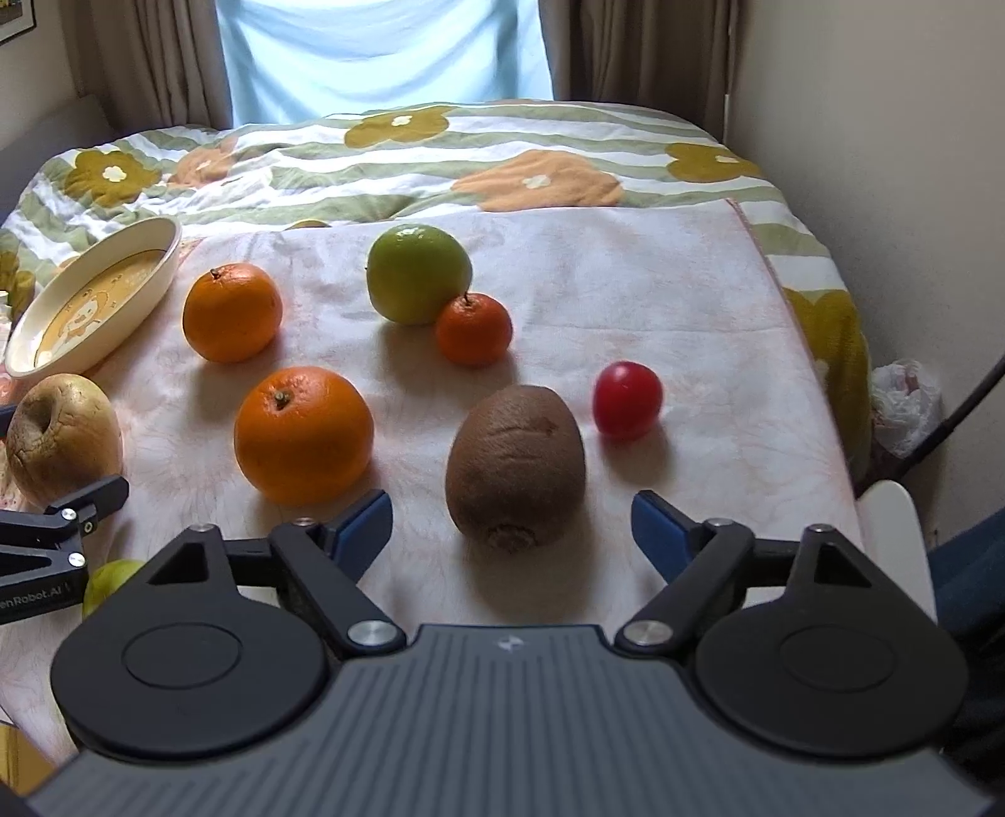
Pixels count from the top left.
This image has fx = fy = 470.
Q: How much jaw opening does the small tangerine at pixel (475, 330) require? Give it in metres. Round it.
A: Maybe 0.04 metres.
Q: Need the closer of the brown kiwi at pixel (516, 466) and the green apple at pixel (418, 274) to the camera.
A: The brown kiwi is in front.
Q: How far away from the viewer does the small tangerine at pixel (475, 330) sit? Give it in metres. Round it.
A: The camera is 0.21 metres from the small tangerine at pixel (475, 330).
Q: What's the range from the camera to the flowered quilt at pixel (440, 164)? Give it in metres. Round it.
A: The flowered quilt at pixel (440, 164) sits about 0.83 metres away.
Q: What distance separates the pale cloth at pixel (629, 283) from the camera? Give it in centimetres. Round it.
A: I'd estimate 26 centimetres.
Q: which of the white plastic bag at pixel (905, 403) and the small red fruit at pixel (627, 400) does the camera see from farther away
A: The white plastic bag is deeper.
